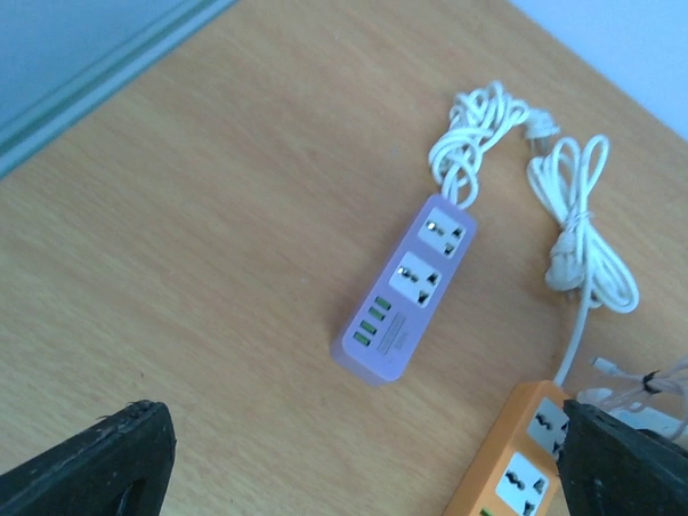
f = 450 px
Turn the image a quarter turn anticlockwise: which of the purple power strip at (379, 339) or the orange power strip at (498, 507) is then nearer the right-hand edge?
the orange power strip
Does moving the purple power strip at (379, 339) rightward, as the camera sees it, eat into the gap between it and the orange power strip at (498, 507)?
yes
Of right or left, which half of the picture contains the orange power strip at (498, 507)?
right
